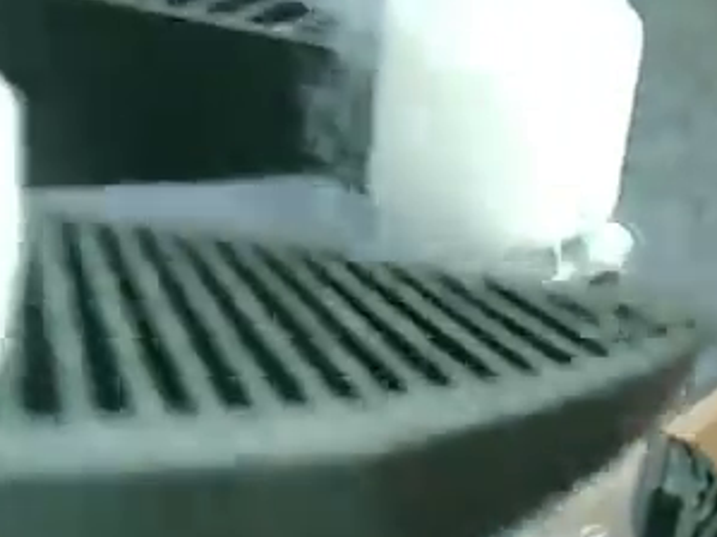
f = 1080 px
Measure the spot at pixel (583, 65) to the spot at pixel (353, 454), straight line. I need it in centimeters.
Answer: My estimate is 3.5 cm.
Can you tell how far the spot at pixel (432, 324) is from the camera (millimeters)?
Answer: 77 mm.
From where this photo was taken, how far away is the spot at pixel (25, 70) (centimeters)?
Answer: The depth is 9.8 cm.
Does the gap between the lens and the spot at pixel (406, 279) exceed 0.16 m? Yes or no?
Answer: no
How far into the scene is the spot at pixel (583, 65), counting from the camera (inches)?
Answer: Somewhere near 3.1 in.
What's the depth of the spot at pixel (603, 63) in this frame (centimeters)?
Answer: I'd estimate 7.9 cm.
